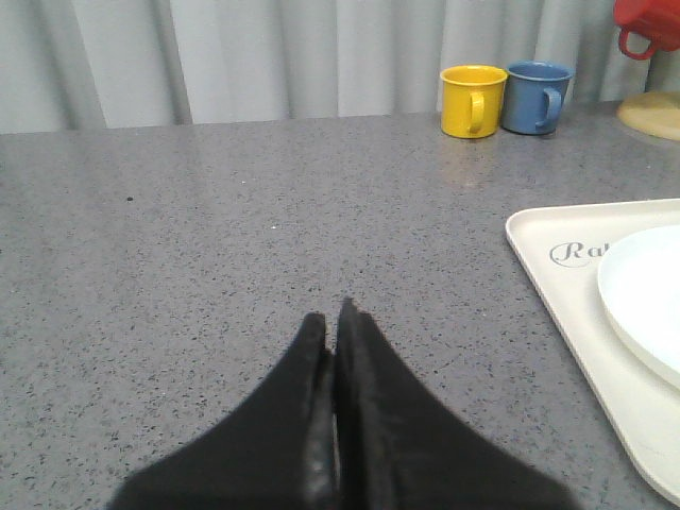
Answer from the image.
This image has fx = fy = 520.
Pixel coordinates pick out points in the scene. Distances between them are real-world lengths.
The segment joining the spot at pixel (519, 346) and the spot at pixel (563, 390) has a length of 4cm.
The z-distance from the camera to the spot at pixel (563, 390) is 30cm.
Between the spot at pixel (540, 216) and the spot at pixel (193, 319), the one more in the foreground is the spot at pixel (193, 319).
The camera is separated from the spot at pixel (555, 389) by 30cm.
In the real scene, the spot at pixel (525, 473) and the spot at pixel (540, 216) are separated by 42cm, point to point.
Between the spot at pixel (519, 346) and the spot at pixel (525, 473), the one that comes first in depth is the spot at pixel (525, 473).
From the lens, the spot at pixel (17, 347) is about 35cm away.
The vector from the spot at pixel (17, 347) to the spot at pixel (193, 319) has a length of 12cm.
